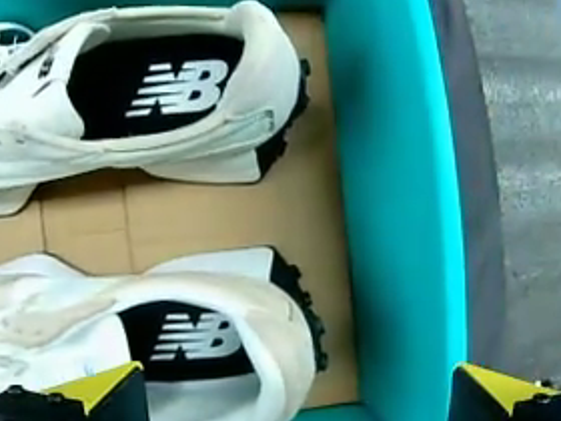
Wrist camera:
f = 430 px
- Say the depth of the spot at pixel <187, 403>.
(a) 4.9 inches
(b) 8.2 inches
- b
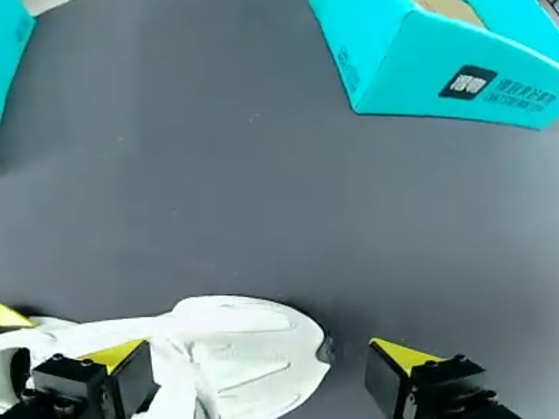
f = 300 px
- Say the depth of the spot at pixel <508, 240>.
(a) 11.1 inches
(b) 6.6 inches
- a
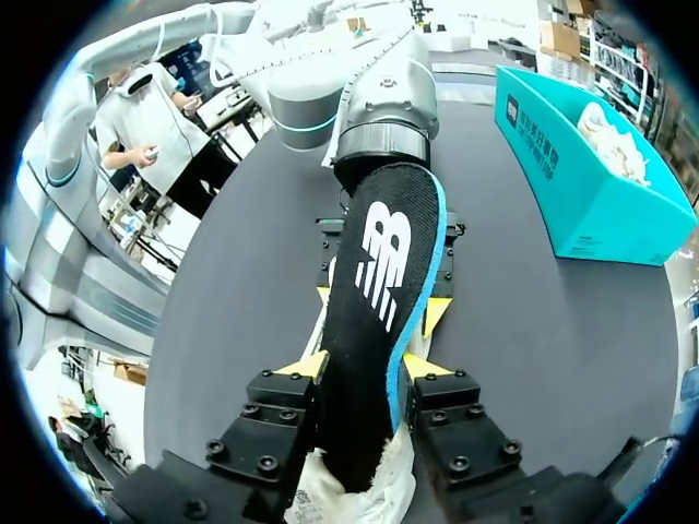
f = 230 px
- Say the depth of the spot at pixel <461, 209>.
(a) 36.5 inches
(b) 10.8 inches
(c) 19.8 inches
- b
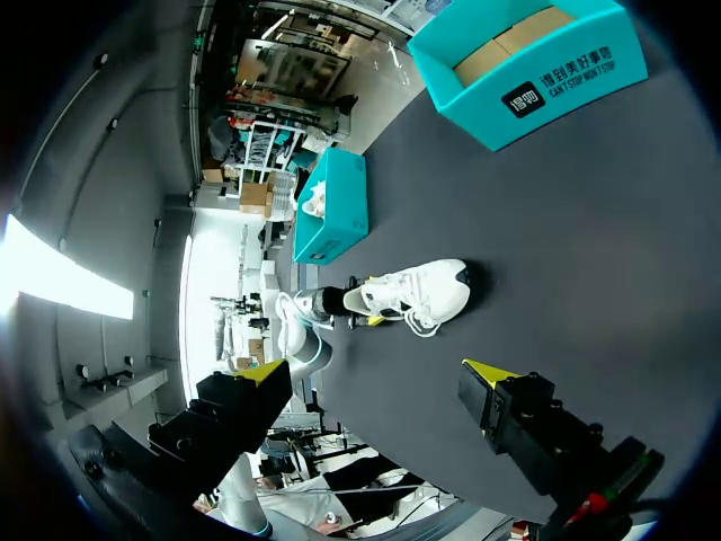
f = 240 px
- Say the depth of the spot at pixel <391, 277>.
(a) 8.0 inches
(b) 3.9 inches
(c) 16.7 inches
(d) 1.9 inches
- c
